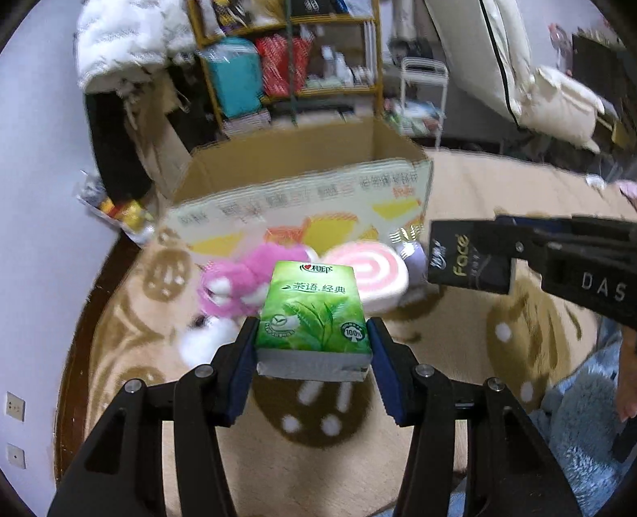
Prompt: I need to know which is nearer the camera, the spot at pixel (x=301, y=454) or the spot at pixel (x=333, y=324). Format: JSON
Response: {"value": "spot at pixel (x=333, y=324)"}

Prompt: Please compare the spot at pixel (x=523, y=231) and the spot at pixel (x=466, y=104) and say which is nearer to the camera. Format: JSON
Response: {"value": "spot at pixel (x=523, y=231)"}

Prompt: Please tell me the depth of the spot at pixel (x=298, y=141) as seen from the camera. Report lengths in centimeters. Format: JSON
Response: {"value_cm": 29.9}

